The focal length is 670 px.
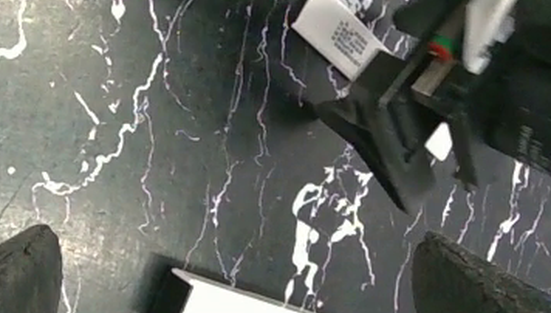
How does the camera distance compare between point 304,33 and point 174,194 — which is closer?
point 174,194

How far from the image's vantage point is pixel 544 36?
9.86 inches

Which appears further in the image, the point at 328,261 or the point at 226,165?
the point at 328,261

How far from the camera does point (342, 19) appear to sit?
359 millimetres

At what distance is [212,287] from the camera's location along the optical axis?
31.8 centimetres

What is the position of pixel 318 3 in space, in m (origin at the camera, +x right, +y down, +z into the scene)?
(0.021, -0.079, 0.348)

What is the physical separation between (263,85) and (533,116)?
0.450ft

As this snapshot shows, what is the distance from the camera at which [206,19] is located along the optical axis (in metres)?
0.32

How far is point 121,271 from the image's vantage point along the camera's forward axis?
311 mm

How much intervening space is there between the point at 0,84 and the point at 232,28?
0.11m

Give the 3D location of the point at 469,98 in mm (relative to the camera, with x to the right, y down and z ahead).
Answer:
(70, -21, 245)

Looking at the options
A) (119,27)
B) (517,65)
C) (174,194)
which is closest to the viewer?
(517,65)

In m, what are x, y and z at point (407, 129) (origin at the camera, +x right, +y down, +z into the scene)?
(0.051, -0.011, 0.264)

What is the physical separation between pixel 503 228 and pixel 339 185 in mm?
173

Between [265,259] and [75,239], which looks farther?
[265,259]

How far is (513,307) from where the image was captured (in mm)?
99

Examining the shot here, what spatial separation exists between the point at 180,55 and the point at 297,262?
0.454ft

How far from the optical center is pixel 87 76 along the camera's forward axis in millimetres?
284

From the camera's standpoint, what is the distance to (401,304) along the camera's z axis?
0.44 meters

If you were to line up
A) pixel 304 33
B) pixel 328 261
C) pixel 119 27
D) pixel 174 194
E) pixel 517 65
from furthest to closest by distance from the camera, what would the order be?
pixel 328 261 → pixel 304 33 → pixel 174 194 → pixel 119 27 → pixel 517 65

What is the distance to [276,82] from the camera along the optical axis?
0.35 meters

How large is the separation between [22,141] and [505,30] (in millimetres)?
194

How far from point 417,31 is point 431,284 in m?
0.23
